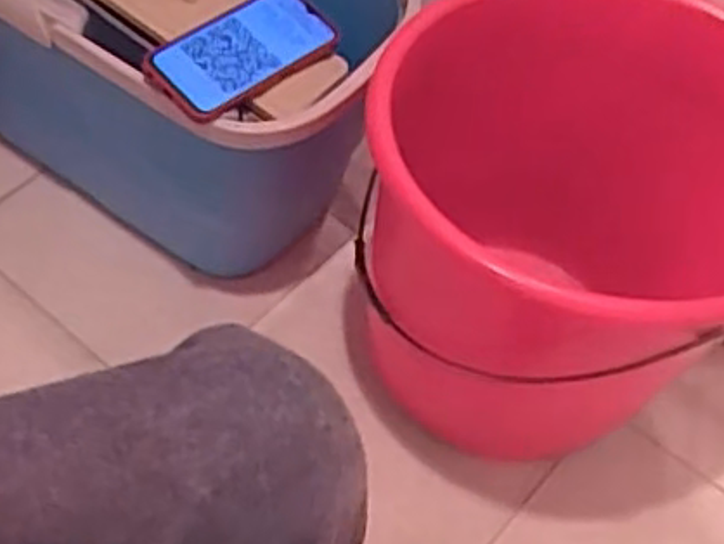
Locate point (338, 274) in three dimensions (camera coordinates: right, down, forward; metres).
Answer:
(-0.028, 0.003, 1.047)

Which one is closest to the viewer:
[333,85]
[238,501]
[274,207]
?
[238,501]

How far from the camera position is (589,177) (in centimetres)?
105.9

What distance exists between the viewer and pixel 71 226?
3.548ft

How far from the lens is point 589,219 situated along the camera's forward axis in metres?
1.10

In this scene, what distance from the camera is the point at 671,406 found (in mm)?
1025

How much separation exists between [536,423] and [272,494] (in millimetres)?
533

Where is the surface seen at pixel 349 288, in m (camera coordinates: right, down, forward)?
(-0.017, 0.017, 1.031)

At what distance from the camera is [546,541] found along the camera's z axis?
3.079 ft

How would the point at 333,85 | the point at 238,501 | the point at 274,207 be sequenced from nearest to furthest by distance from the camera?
1. the point at 238,501
2. the point at 333,85
3. the point at 274,207

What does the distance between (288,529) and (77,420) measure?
93mm

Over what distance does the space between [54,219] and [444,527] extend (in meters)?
0.53

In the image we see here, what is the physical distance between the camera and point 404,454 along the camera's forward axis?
3.149ft

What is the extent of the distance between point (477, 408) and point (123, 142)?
1.476 ft

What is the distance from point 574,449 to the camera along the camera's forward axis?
970 millimetres

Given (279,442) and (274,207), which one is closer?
(279,442)

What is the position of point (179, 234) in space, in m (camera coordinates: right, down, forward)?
(-0.194, -0.039, 1.033)

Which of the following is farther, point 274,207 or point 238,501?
point 274,207

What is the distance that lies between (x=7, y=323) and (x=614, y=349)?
0.62 meters

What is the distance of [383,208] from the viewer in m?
0.89

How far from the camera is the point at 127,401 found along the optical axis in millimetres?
382

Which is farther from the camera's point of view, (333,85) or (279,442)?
(333,85)

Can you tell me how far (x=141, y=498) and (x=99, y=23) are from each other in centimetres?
59.8
